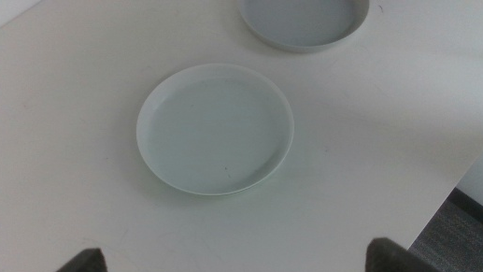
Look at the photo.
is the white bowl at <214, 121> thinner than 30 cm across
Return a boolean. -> true
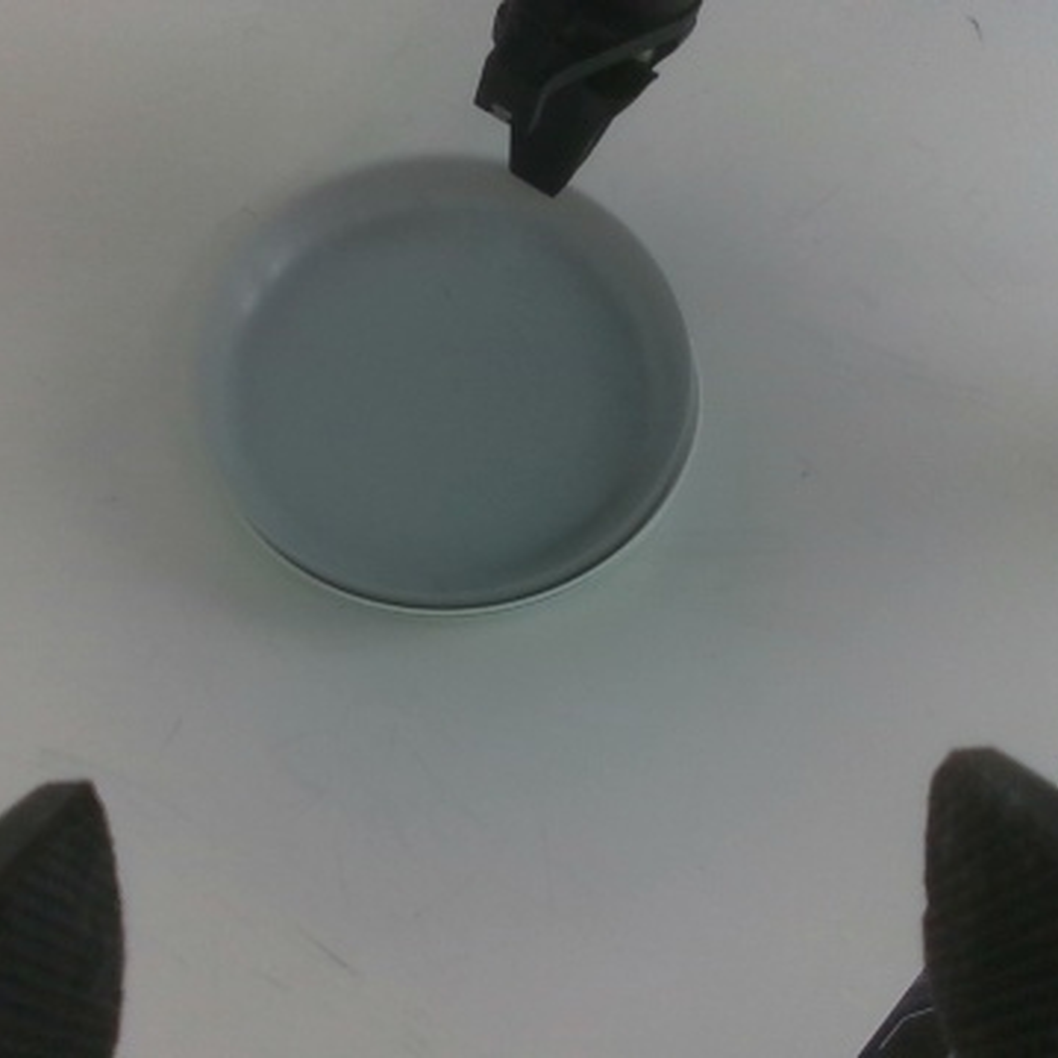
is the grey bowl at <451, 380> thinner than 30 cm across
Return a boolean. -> true
